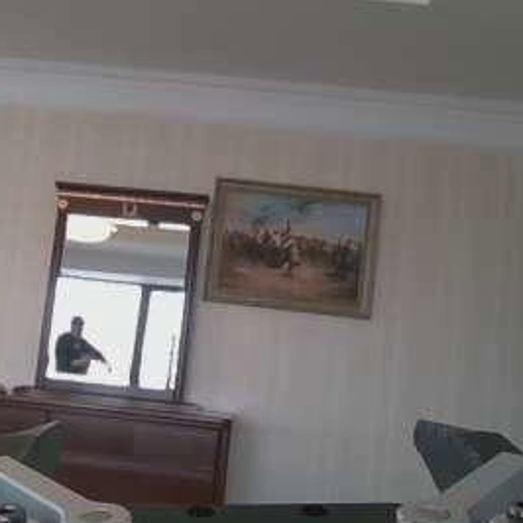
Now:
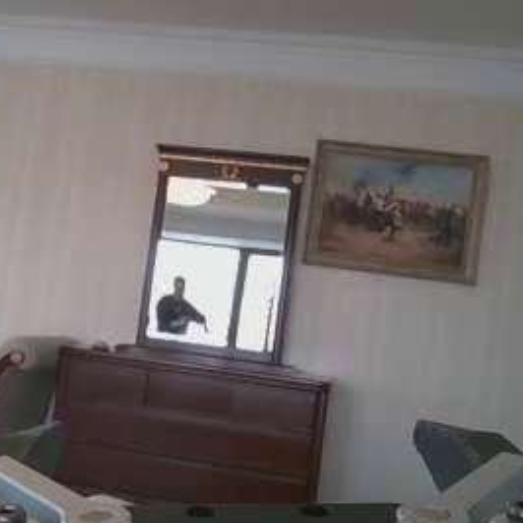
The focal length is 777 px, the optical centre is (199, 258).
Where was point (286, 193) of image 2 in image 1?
[186, 230]
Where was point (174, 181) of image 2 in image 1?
[73, 219]
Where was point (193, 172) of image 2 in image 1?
[93, 209]
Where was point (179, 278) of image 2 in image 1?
[77, 317]
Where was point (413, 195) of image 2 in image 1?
[310, 232]
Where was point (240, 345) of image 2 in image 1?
[143, 383]
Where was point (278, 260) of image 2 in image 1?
[179, 297]
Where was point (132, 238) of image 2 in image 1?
[30, 277]
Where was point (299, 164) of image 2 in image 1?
[199, 201]
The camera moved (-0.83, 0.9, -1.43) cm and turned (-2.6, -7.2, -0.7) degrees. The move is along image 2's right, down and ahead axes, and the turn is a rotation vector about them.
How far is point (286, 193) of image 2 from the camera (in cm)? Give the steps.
Match in image 1: (186, 230)
Lens distortion: small
Without the rotation = (186, 230) rotated by (2.6, 7.2, 0.7) degrees = (285, 195)
Parallax in y = 195 - 193 = 2 px, too small to triangulate
Depth by eye: about 369.5 cm
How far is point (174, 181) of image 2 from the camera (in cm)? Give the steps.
Match in image 1: (73, 219)
Lens distortion: small
Without the rotation = (73, 219) rotated by (2.6, 7.2, 0.7) degrees = (172, 183)
Parallax in x = 172 - 174 = -2 px, too small to triangulate
Depth by eye: about 378.1 cm
